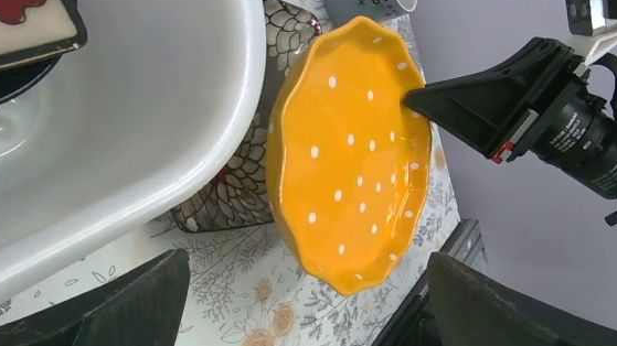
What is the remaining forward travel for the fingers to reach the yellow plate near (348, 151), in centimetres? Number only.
14.9

